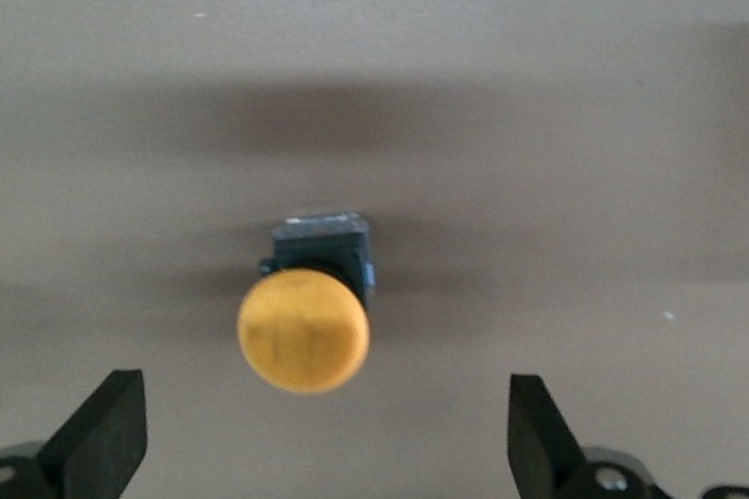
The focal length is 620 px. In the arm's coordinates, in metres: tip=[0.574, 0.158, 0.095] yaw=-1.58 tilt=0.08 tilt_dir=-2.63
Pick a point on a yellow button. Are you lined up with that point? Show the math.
Yellow button: pixel (303, 327)
Going straight down, the gripper lands at: (333, 353)
Offset right in the picture ≈ -0.009 m
Offset up in the picture ≈ 0.009 m
Picture right, in the arm's axes = (cos(yaw), sin(yaw)) = (cos(-1.58), sin(-1.58)) = (-0.009, -1.000)
Picture up, in the arm's axes = (-sin(yaw), cos(yaw)) = (1.000, -0.009)
Move = offset right × picture right + offset up × picture up = -0.009 × (-0.009, -1.000) + 0.009 × (1.000, -0.009) = (0.009, 0.009) m
Target = tip + move = (0.574, 0.158) + (0.009, 0.009) = (0.583, 0.167) m
Distance to move = √(0.009² + 0.009²) = 0.013 m
Lined up (within 0.02 m)? 0.013 < 0.02, so yes
